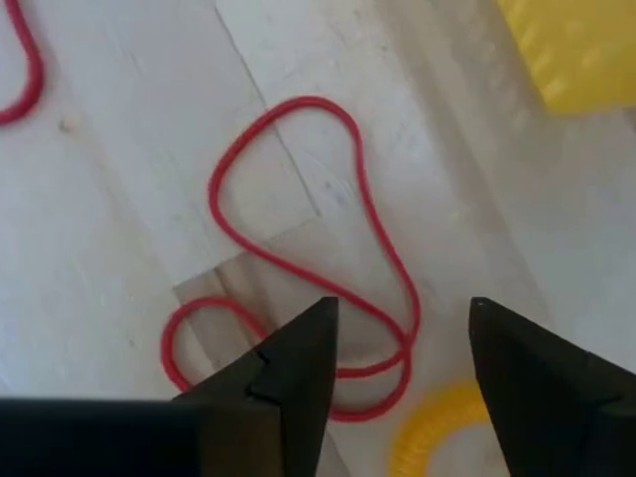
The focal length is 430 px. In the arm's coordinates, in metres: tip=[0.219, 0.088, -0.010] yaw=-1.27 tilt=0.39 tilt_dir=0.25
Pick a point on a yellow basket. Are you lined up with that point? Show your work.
Yellow basket: at (615, 52)
Spot straight below the gripper: (402, 309)
Gap right in the image: about 0.033 m
Gap up in the image: about 0.050 m
Image right, in the arm's axes = (cos(yaw), sin(yaw)) = (cos(-1.27), sin(-1.27)) = (0.296, -0.955)
Image up, in the arm's axes = (-sin(yaw), cos(yaw)) = (0.955, 0.296)
Move = gap right * image right + gap up * image up = 0.033 * (0.296, -0.955) + 0.050 * (0.955, 0.296) = (0.058, -0.017) m
New position = tip + move = (0.219, 0.088) + (0.058, -0.017) = (0.277, 0.071) m
Distance to move = sqrt(0.058^2 + (-0.017)^2) = 0.060 m
Lined up (within 0.02 m)? 0.060 >= 0.02, so no
